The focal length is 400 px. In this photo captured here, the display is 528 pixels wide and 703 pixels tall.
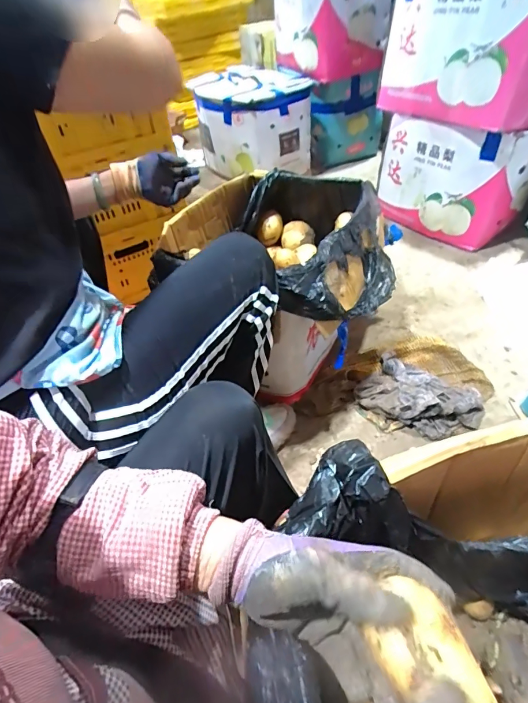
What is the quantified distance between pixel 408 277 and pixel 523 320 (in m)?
0.341

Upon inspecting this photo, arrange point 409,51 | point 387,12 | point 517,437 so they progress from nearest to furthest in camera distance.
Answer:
point 517,437, point 409,51, point 387,12

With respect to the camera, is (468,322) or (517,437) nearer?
(517,437)

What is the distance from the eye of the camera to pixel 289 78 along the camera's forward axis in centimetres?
142.2

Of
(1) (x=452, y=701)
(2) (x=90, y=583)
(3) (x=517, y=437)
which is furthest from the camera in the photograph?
(3) (x=517, y=437)

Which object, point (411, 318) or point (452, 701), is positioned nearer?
point (452, 701)

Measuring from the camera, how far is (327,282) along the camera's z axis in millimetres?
761

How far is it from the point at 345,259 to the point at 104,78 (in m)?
0.481

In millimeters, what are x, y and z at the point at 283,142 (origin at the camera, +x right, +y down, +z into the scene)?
(75, -788, 1495)

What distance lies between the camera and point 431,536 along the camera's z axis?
1.524ft

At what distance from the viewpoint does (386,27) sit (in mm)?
1353

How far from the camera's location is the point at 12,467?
0.925 feet

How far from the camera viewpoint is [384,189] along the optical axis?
1419 mm

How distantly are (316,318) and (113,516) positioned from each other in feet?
1.724

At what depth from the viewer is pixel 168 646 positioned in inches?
14.65

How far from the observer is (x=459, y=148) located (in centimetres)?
113.2

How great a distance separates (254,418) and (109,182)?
21.69 inches

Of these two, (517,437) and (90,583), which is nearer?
(90,583)

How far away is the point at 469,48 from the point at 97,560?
1303mm

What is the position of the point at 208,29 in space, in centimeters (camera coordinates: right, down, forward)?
(-25.2, -147.3, 181.5)

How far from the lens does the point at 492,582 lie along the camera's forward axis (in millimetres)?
557

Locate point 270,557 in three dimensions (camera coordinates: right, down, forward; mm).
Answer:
(4, 144, 278)

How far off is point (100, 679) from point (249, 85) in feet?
5.825
